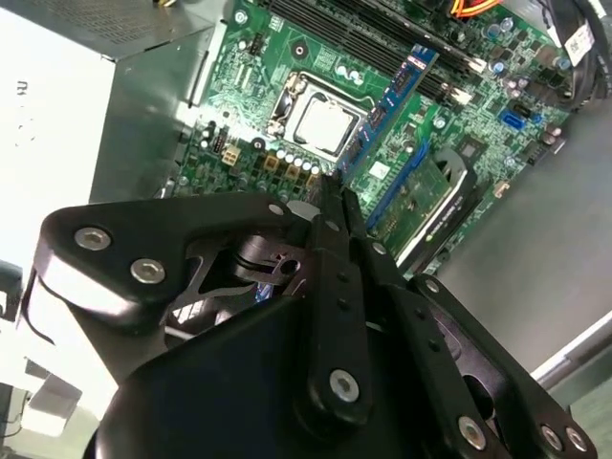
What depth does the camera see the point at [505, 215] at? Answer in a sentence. The distance from the camera to the point at [505, 215] is 302 millimetres.
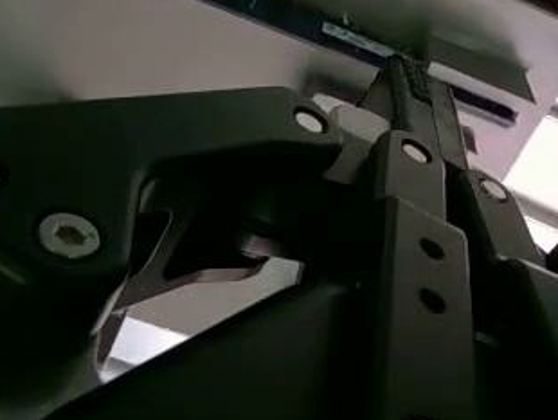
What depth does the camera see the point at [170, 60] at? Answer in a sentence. The distance from the camera to the point at [170, 60] is 234 millimetres.
